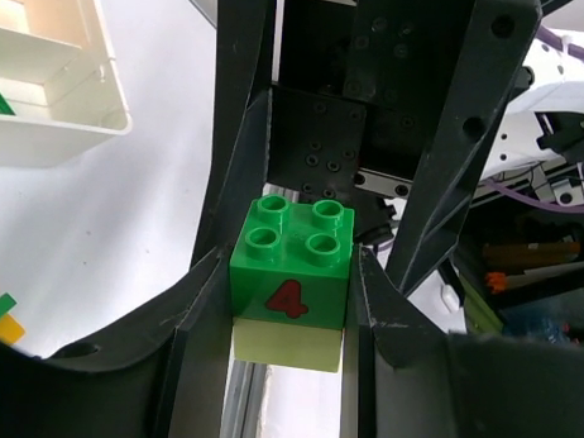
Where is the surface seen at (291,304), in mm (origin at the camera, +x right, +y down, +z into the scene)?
(0, 17, 100)

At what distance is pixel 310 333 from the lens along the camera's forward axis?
85 mm

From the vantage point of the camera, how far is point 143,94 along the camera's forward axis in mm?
556

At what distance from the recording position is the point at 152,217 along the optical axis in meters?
0.500

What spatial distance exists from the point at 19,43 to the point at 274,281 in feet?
1.175

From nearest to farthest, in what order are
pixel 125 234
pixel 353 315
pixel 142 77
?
pixel 353 315
pixel 125 234
pixel 142 77

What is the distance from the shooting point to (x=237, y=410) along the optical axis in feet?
0.242

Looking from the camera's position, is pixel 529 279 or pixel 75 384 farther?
pixel 529 279

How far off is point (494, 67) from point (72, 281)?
1.188 feet

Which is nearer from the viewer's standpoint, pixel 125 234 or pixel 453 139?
pixel 453 139

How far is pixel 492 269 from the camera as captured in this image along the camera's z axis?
4418 mm

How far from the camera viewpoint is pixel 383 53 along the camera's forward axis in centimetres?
18.3

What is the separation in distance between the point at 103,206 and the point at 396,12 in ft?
1.176

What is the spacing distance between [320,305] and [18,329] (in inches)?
11.26

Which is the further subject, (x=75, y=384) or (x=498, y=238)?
(x=498, y=238)

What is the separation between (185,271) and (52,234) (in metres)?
0.141

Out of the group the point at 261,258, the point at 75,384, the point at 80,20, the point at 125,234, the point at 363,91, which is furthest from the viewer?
the point at 125,234

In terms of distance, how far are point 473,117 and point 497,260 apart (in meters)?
4.603

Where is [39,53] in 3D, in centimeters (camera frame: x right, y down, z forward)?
(-20.6, -13.5, 40.1)

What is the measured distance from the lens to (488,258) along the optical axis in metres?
4.448

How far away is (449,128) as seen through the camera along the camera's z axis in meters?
0.165

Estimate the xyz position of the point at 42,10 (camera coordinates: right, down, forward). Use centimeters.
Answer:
(-22.6, -18.8, 44.3)

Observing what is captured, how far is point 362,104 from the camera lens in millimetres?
199
